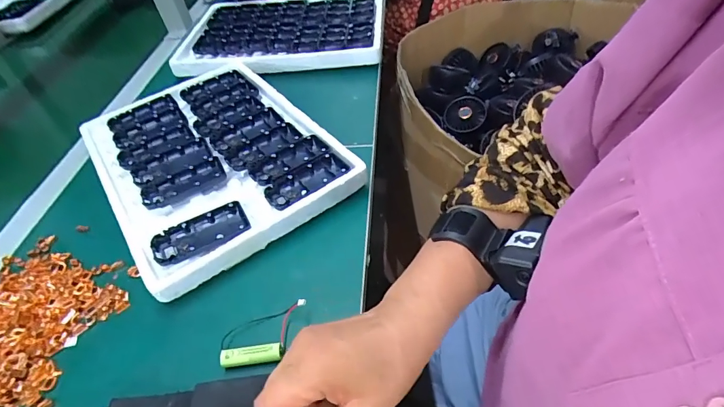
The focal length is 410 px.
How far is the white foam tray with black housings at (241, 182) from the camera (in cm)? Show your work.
Endpoints: (133, 262), (365, 163)
Actual size ≈ 31.8 cm
Apparent size = √((365 − 133)² + (262 − 163)²) = 252 px
Distance from the camera = focal length × actual size / apparent size = 410 × 31.8 / 252 = 51.7 cm
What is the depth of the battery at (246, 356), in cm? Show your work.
Endpoints: (219, 359), (281, 351)
Actual size ≈ 5.2 cm
Apparent size = √((281 − 219)² + (359 − 351)²) = 63 px
Distance from the camera = focal length × actual size / apparent size = 410 × 5.2 / 63 = 33.8 cm
